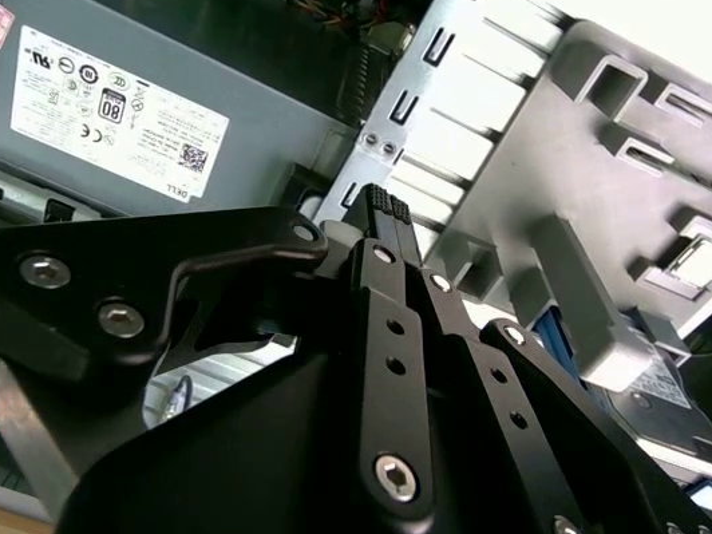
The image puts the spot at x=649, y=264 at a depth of forty centimetres.
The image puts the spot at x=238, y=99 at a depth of nineteen centimetres.
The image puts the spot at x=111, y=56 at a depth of nineteen centimetres.
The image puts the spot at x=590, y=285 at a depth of thirty-two centimetres.
